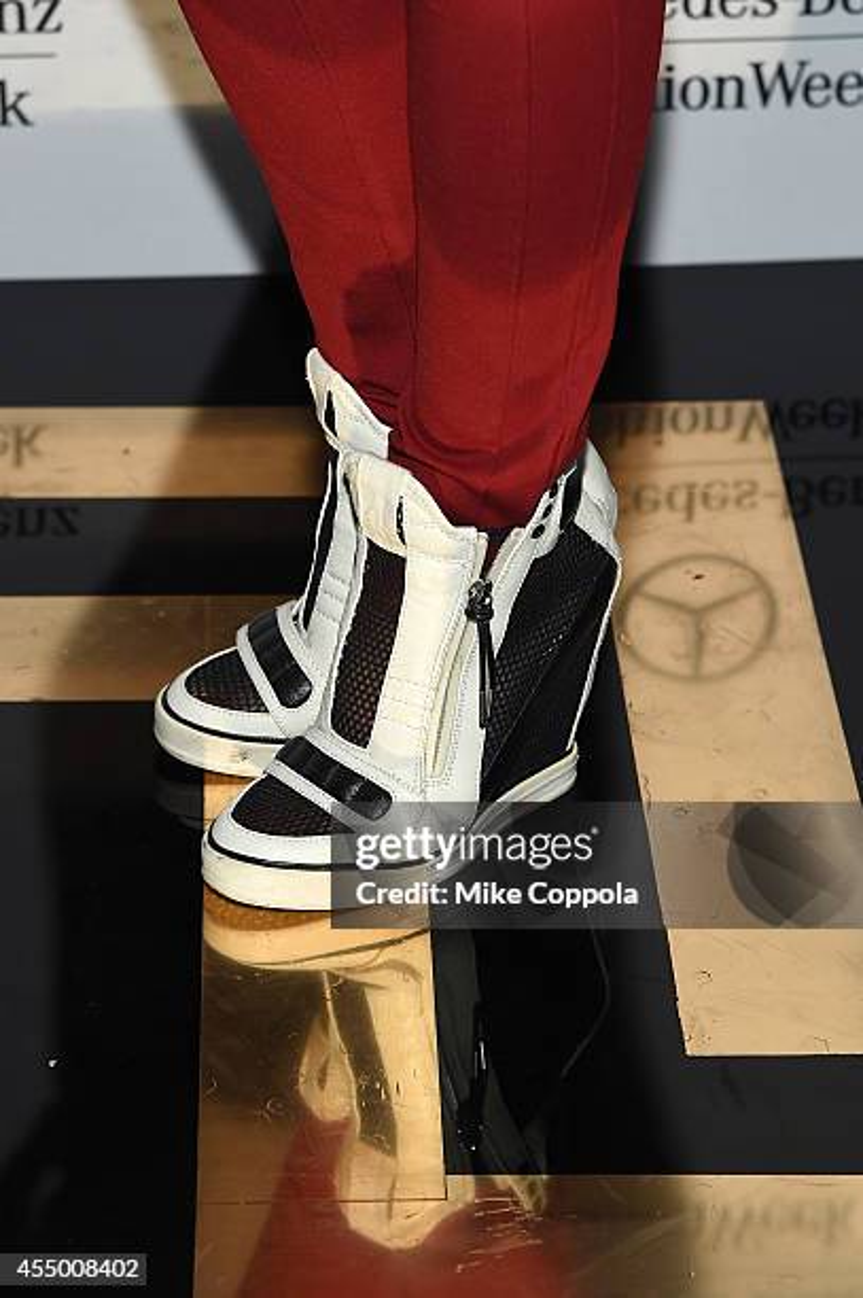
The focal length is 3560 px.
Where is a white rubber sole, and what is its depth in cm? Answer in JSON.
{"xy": [321, 881], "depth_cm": 182.7}
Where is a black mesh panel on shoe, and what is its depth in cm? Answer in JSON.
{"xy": [548, 639], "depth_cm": 184.1}
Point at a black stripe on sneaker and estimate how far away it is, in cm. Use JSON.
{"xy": [367, 645], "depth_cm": 179.6}
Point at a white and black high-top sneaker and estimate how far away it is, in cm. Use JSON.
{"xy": [433, 683], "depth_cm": 179.1}
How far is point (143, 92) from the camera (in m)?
2.28
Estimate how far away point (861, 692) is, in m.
2.00
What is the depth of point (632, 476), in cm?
217.2
